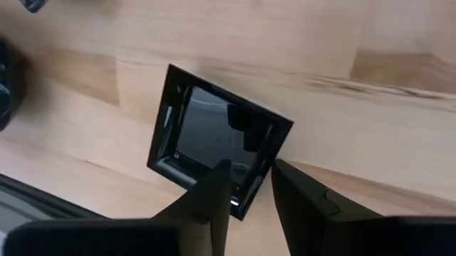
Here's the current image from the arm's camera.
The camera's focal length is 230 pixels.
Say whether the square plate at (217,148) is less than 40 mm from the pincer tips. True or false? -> true
